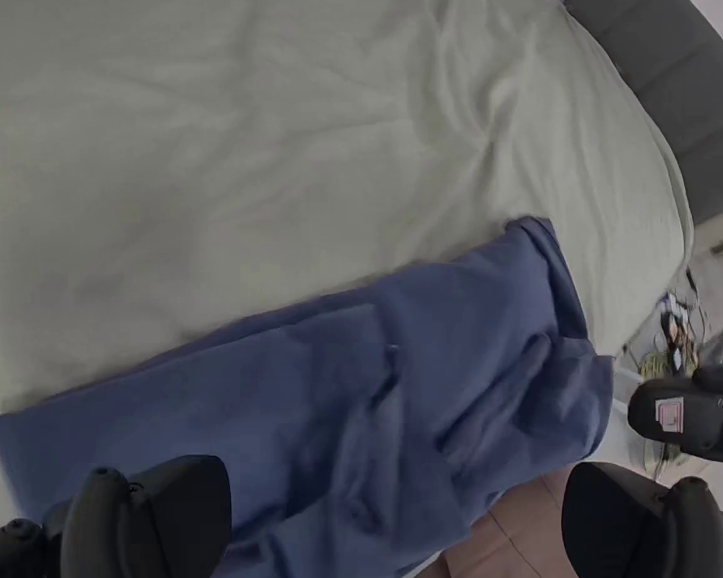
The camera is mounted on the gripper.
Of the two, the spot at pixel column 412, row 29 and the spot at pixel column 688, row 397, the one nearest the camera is the spot at pixel column 688, row 397.
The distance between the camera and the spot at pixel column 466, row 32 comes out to thirty-eight centimetres.
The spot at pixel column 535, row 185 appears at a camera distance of thirty-four centimetres.
